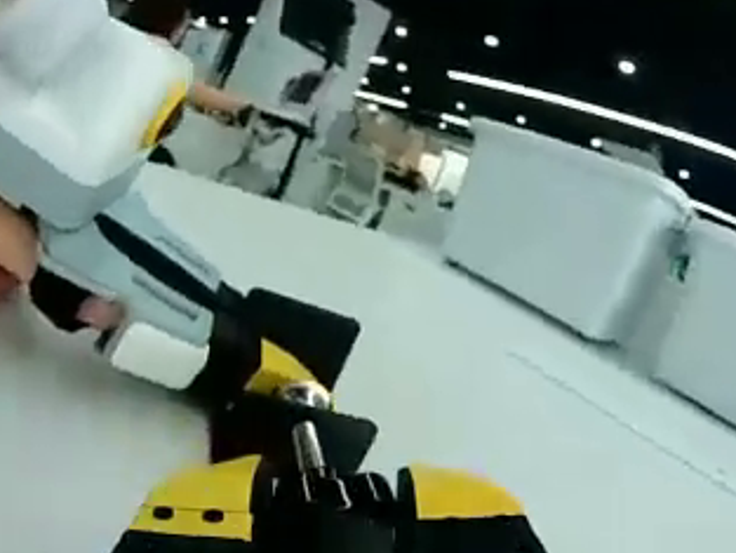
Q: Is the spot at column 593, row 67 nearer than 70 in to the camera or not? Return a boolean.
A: false
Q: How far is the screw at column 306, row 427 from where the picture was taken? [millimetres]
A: The camera is separated from the screw at column 306, row 427 by 152 mm.
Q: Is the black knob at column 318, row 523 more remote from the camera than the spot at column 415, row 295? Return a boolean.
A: false
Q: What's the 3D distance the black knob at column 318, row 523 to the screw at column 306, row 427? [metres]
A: distance from the black knob at column 318, row 523 to the screw at column 306, row 427 is roughly 0.050 m
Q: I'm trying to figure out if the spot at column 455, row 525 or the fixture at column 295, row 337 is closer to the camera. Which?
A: Between the spot at column 455, row 525 and the fixture at column 295, row 337, the one closer to the camera is the spot at column 455, row 525.
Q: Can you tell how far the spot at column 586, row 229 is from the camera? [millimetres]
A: The depth of the spot at column 586, row 229 is 740 mm.
